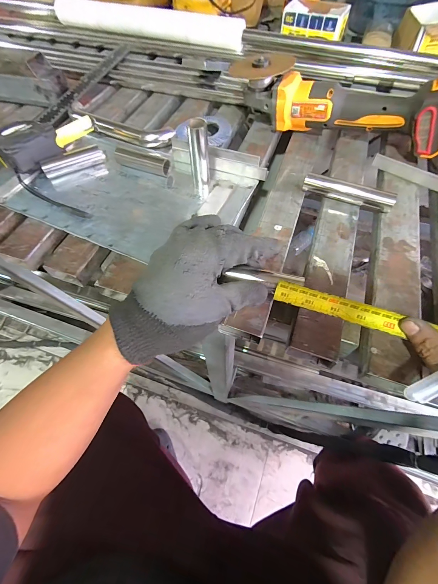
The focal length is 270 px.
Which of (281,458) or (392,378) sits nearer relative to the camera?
(392,378)

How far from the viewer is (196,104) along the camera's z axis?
526 mm

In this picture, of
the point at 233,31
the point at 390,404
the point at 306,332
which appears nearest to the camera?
the point at 306,332

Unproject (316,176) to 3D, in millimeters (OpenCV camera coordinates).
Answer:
(132, -158, 364)

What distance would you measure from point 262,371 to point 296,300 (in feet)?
2.332

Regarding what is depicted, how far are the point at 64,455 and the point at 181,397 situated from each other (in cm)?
82.1

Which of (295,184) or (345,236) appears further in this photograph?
(295,184)

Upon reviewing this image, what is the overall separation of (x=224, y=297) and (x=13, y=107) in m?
0.632

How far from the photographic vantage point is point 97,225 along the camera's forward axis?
13.96 inches

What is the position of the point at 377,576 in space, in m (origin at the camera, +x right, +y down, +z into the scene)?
(0.175, 0.316, 0.297)

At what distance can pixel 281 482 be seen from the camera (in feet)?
2.939

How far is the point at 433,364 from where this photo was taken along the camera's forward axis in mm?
224

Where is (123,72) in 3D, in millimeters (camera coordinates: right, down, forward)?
(-197, -453, 551)

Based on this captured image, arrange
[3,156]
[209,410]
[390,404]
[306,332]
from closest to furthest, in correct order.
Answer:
[306,332], [3,156], [390,404], [209,410]

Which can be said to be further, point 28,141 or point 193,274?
point 28,141

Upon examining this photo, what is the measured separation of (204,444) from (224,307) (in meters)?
0.905

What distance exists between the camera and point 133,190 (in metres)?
0.391

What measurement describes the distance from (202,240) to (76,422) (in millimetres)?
216

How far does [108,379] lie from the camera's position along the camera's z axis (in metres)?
0.255

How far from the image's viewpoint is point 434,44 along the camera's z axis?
0.524 meters

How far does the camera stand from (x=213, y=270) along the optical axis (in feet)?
0.795

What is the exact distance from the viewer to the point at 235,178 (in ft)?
1.289

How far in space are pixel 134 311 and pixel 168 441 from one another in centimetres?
87.4
